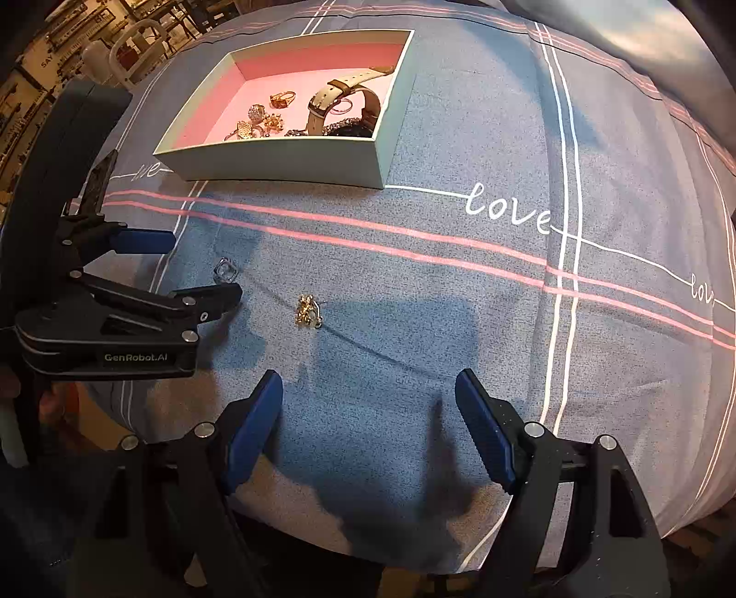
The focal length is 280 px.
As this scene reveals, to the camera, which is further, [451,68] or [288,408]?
[451,68]

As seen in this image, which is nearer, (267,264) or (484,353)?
(484,353)

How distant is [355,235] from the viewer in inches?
6.87

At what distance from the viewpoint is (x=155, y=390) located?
168 millimetres

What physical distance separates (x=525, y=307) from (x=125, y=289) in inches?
8.46

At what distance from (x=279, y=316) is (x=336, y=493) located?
11.5cm

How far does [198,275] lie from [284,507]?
0.578 feet

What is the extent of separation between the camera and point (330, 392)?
0.154 metres

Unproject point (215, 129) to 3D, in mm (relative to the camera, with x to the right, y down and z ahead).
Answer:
(-156, -173, 222)

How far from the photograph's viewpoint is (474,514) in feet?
0.407

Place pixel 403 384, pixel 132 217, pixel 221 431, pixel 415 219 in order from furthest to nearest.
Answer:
1. pixel 132 217
2. pixel 415 219
3. pixel 403 384
4. pixel 221 431

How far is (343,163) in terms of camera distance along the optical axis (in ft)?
0.519

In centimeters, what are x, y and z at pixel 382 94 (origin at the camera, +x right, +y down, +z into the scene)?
(1.3, -17.4, 19.7)

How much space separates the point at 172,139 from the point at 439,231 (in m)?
0.244

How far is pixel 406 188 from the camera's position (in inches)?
6.88

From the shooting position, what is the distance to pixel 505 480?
0.062m

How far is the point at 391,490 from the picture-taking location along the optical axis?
0.135 meters
